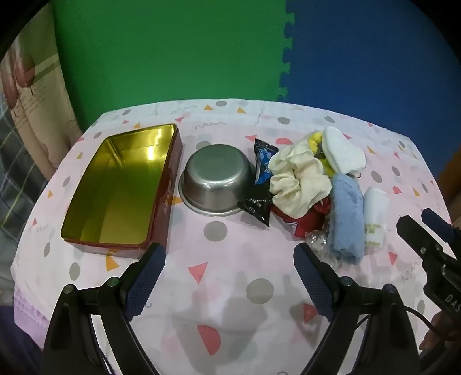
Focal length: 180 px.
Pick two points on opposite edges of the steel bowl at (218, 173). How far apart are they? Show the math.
Actual size ≈ 10.9 cm
Edges: (200, 213), (233, 146)
Size in pixels = √((233 - 200)² + (213 - 146)²) = 75 px
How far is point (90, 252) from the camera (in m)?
0.203
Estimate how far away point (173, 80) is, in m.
0.412
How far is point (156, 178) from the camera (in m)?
0.288
